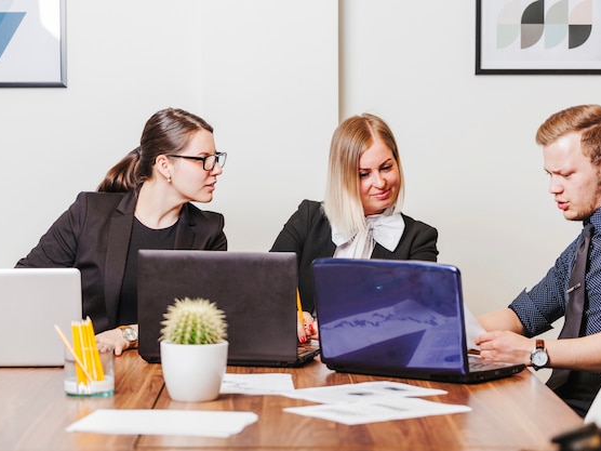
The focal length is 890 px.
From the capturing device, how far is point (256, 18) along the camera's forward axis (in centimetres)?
319

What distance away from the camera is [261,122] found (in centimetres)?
321

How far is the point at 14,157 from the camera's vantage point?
332 centimetres

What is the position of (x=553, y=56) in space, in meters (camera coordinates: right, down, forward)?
(0.93, -0.62, 3.28)

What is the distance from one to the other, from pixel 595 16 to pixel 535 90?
338 millimetres

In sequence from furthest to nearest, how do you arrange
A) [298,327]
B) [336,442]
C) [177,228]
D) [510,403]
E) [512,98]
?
[512,98] → [177,228] → [298,327] → [510,403] → [336,442]

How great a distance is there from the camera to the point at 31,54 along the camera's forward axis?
128 inches

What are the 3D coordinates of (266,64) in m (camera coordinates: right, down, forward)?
(-0.12, -0.58, 3.20)

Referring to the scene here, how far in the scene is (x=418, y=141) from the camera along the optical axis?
331 centimetres

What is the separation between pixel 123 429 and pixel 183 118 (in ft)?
5.27

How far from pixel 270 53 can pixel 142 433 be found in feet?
6.69

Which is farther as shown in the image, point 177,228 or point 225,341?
point 177,228

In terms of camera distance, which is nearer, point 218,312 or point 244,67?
point 218,312

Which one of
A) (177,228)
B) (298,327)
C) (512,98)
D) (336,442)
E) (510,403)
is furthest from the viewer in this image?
(512,98)

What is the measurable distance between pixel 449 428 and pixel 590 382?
0.90 m

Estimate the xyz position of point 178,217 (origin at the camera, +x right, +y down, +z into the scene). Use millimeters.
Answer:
(-397, -25, 2889)

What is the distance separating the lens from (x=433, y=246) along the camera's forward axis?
2.84m

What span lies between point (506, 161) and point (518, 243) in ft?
1.02

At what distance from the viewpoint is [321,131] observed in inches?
126

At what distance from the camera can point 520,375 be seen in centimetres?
193

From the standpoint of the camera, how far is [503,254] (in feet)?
10.9

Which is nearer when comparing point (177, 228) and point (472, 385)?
point (472, 385)

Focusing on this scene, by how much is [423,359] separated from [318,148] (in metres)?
1.52
